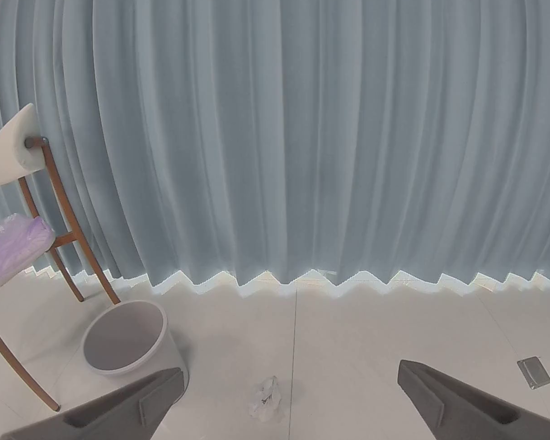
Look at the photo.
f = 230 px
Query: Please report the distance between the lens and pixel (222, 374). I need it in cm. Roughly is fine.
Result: 57 centimetres
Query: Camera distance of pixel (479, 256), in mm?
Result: 733 millimetres
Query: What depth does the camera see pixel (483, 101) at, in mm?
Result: 512 millimetres
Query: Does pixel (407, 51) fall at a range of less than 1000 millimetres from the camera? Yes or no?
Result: yes
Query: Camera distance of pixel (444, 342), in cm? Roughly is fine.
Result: 56 centimetres
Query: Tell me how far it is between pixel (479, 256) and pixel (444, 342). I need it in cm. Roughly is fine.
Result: 41 centimetres
